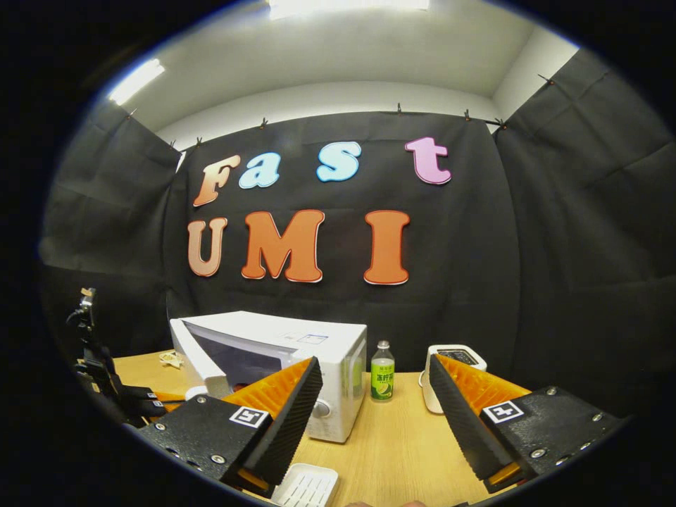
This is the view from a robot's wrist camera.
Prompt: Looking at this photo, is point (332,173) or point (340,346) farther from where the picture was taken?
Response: point (332,173)

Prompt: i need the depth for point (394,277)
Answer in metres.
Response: 0.804

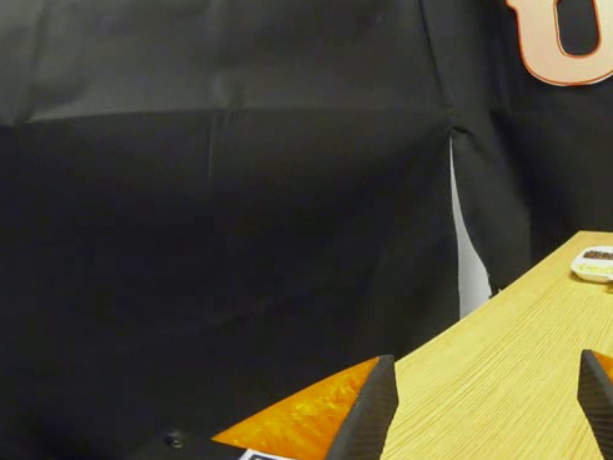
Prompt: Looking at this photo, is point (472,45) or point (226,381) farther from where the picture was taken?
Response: point (472,45)

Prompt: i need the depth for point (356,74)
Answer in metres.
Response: 0.808

